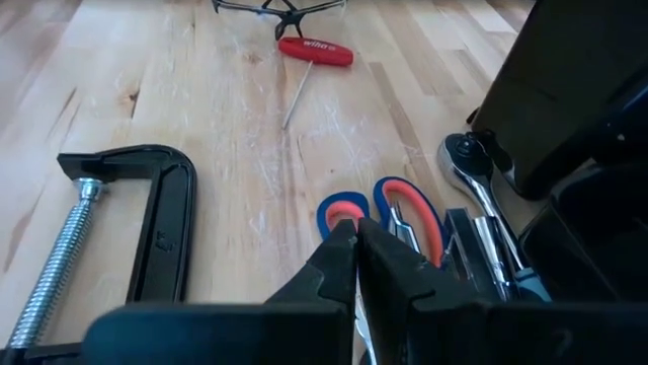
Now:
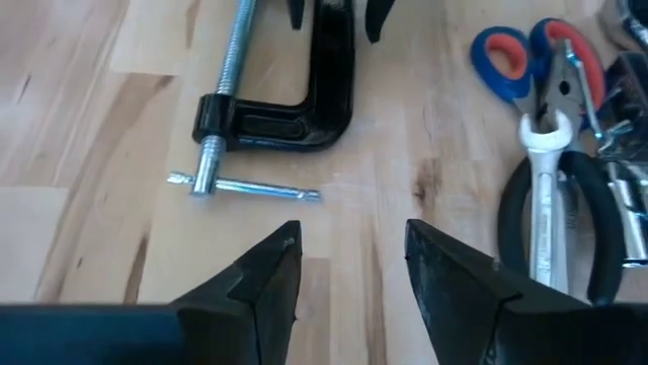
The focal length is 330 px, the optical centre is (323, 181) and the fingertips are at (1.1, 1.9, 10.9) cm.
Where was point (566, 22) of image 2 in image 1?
[403, 179]
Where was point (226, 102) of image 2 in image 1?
[21, 354]
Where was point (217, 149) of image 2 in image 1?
out of view
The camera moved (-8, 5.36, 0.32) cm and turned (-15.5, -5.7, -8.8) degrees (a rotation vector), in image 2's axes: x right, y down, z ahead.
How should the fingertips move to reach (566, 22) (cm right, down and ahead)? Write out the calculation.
Same point in image 1: (403, 179)
Lens distortion: small
With the camera's turn undone = (403, 179) rotated by (15.5, 5.7, 8.8) degrees = (449, 102)
Parallax in x = 449 - 566 = -117 px
Pixels from centre = 449 - 323 = 126 px
Depth = (focal length * move right - pixels from centre * move ahead) / parallax = (330 * (-8) - 126 * 0.32) / (-117) = (-2640 - 40.32) / (-117) = -2680.32 / (-117) = 22.9 cm
Right of the camera ~ 17.2 cm
Down from the camera ~ -11.1 cm
From the fingertips = (right, down, depth) - fingertips = (17.2, -11.1, 22.9) - (1.1, 1.9, 10.9) = (16.1, -13.0, 12.0) cm
Is that point where the fingertips would close? no
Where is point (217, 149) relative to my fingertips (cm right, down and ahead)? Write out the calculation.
Same point in image 1: out of view, so can't triangulate
Depth ~ 16.2 cm
Right of the camera = (x - centre x) * depth / focal length = (217 - 323) * 16.2 / 330 = -5.2 cm
Down from the camera = (y - centre y) * depth / focal length = (149 - 181) * 16.2 / 330 = -1.6 cm
From the fingertips = (right, down, depth) - fingertips = (-5.2, -1.6, 16.2) - (1.1, 1.9, 10.9) = (-6.3, -3.5, 5.3) cm
Is that point where the fingertips would close? no
